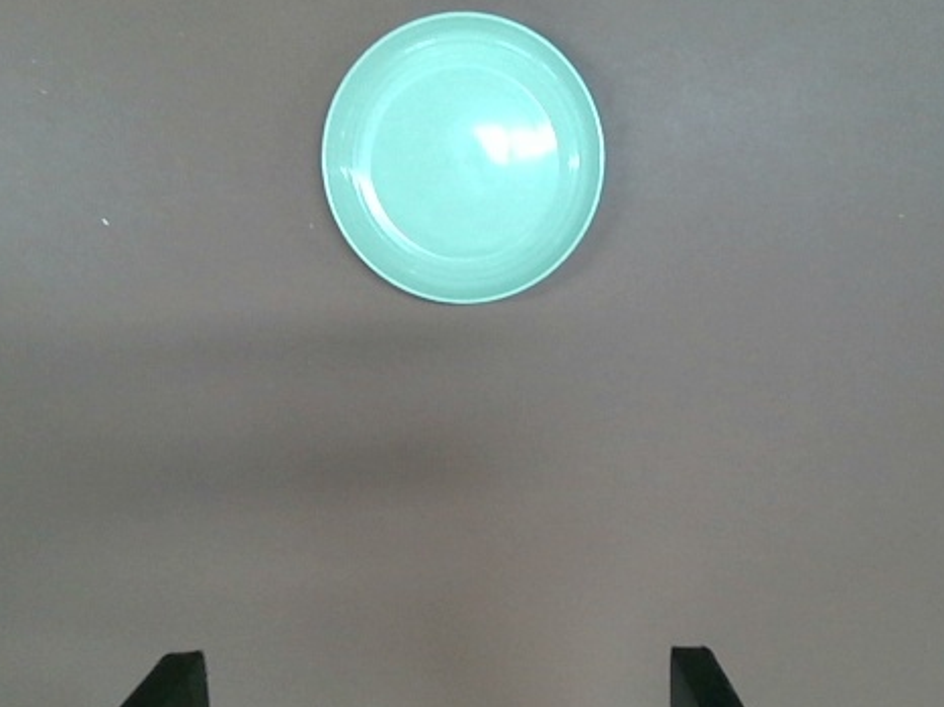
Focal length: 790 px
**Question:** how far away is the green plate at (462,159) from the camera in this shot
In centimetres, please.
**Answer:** 56.9 centimetres

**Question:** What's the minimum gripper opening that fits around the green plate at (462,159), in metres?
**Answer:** 0.199 metres

